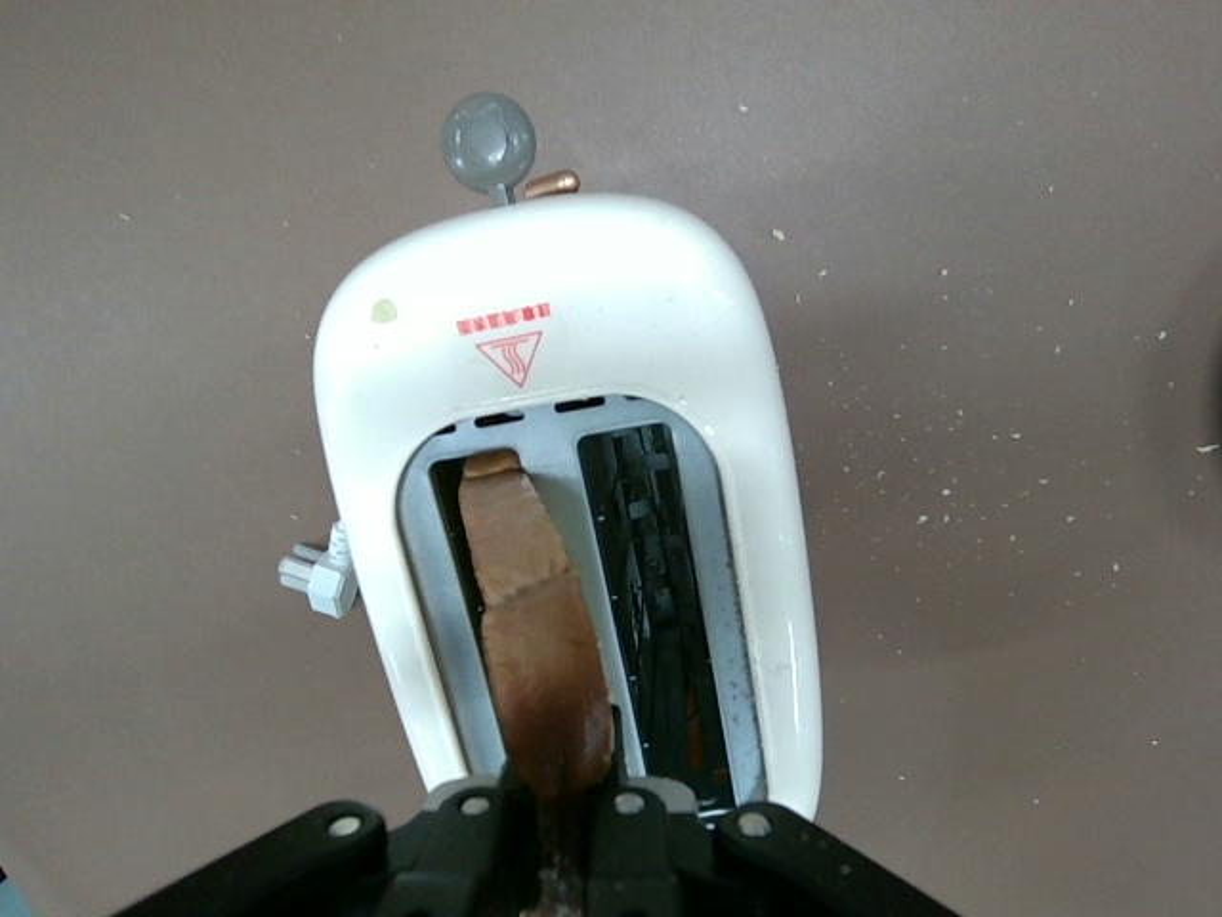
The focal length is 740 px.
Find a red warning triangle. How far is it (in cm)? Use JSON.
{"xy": [510, 354], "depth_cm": 18.9}
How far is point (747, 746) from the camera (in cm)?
22.1
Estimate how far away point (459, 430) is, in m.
0.20
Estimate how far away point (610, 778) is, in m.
0.13
